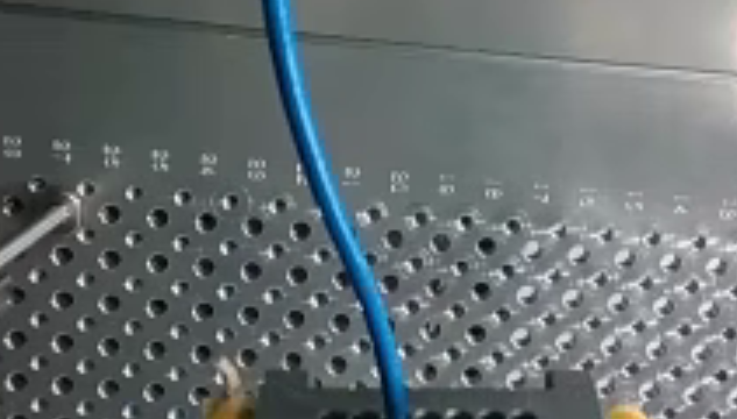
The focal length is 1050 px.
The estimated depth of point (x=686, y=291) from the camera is 45.1 cm.
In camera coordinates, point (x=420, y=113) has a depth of 43.5 cm.
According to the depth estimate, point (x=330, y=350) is 46.0 cm from the camera.
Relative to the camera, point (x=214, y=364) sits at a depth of 46.4 cm.
